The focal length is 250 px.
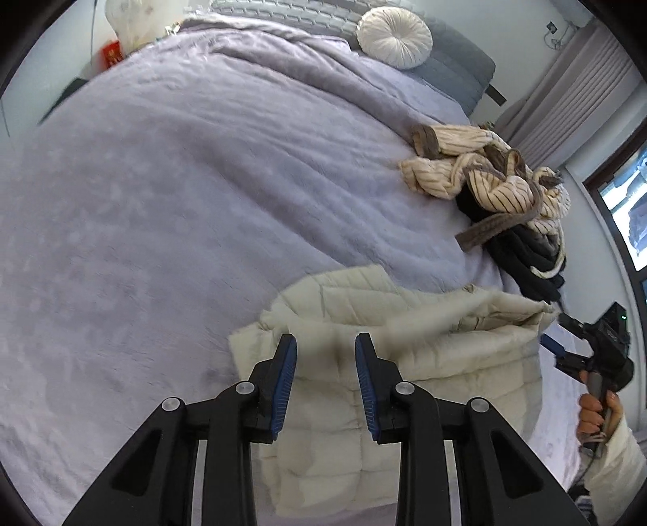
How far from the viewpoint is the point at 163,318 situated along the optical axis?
0.710 ft

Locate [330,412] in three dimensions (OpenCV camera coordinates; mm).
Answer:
(5, 132, 215)

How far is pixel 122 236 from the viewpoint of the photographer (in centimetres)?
22.8

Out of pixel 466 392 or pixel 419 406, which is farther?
pixel 466 392

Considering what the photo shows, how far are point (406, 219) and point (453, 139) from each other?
1.068 feet

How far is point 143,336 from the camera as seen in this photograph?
0.652ft

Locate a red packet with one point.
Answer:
(112,55)

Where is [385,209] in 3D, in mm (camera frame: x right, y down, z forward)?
(106, -116, 423)

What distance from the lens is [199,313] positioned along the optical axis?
236 millimetres

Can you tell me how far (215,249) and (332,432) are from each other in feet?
0.769

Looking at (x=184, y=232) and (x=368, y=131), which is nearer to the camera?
(x=184, y=232)

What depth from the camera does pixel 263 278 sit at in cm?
27.9

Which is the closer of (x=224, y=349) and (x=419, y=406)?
(x=419, y=406)

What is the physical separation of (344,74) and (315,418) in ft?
2.706

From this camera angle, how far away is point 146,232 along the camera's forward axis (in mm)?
244

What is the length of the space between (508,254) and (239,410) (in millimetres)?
567

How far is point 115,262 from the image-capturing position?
0.697 feet

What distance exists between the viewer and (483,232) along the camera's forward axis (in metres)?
0.422
